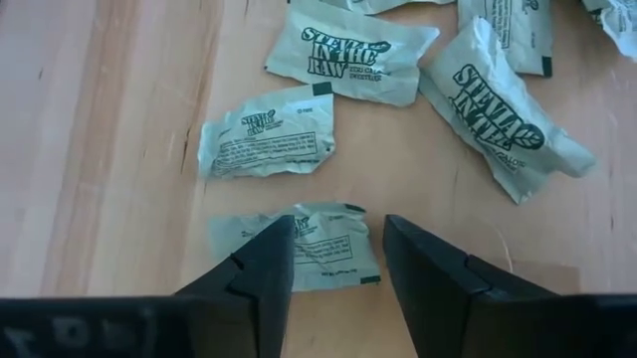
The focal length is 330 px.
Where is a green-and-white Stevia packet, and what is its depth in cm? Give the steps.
Pixel: (472, 86)
Endpoints: (447, 48), (551, 171)
Apparent span = √((551 − 447)² + (171 − 48)²) = 161 px
Actual span ≈ 4.8 cm
Distance = focal length × actual span ÷ apparent span = 330 × 4.8 ÷ 161 = 9.8 cm
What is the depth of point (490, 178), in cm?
10.3
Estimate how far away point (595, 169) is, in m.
0.097
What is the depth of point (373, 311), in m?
0.106
